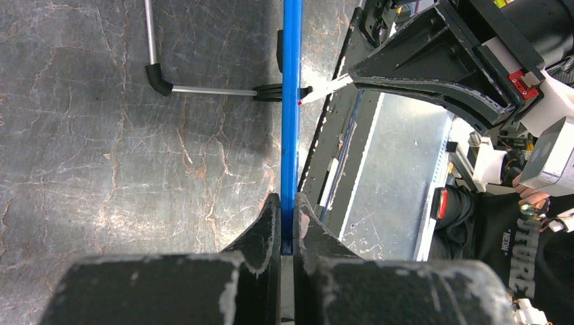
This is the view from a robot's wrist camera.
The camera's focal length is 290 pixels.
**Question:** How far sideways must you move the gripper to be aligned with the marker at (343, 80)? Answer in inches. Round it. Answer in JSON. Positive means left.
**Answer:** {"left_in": -2}

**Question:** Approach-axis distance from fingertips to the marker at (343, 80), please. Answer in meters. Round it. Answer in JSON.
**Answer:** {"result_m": 0.14}

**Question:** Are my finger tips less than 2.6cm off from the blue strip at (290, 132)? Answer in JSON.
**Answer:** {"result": false}

